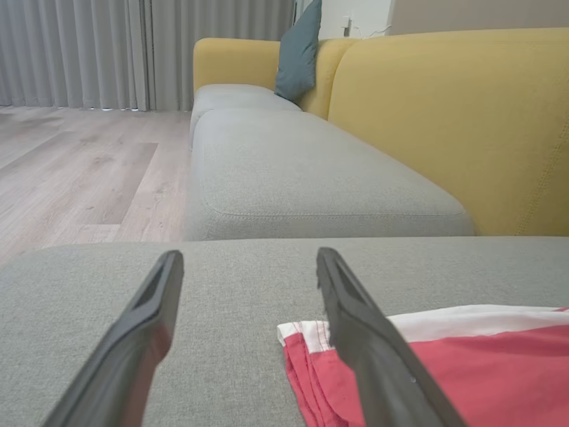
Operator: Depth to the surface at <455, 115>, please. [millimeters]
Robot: 838 mm
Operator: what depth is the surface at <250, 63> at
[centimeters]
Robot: 265.5 cm
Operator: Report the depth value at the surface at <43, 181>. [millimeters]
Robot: 1490 mm
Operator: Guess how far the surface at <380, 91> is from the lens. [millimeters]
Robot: 1185 mm
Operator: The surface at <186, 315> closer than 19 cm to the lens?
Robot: no
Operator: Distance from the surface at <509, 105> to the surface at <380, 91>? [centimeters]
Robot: 53.6 cm
